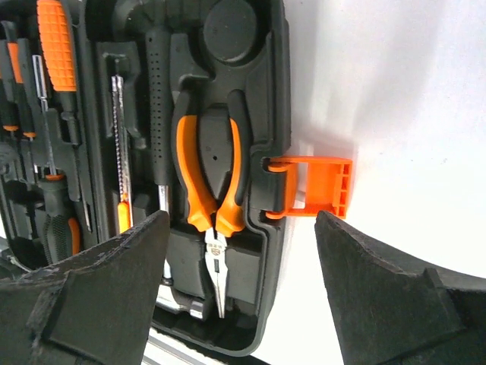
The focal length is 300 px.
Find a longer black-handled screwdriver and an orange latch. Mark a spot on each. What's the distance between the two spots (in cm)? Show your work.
Longer black-handled screwdriver: pixel (61, 235), depth ≈ 27.6 cm
Orange latch: pixel (328, 172), depth ≈ 17.7 cm
Offset in the image plane ≈ 22.8 cm
Depth offset = 27.6 - 17.7 = 9.9 cm
Total distance = √(offset in the image plane² + depth offset²) = √(22.8² + 9.9²) = 24.9 cm
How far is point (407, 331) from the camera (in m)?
0.067
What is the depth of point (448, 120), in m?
0.152
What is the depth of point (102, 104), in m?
0.216
